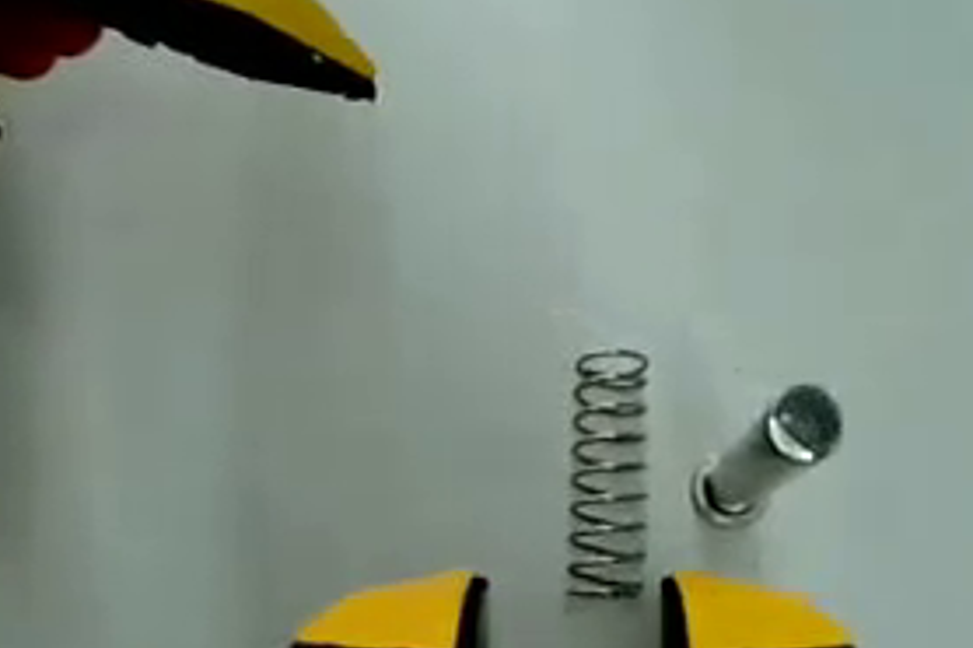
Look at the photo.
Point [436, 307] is 0.00 meters above the table.
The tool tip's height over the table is 0.02 meters.
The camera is 0.16 meters above the table.
